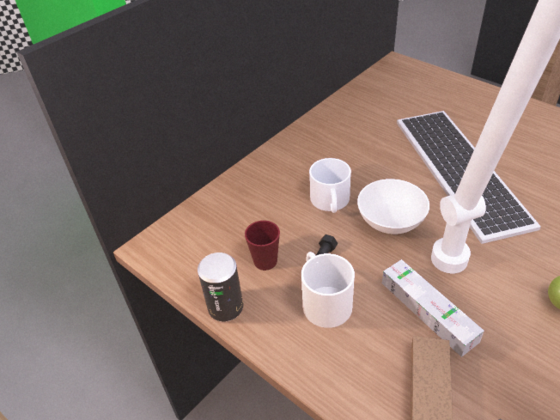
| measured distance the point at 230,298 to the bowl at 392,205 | 43.0 cm |
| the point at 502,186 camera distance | 115.4 cm |
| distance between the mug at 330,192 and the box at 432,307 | 32.7 cm |
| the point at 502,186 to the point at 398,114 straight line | 36.0 cm |
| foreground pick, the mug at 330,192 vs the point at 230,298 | the point at 230,298 |
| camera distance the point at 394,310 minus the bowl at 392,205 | -18.4 cm |
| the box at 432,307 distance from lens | 91.9 cm |
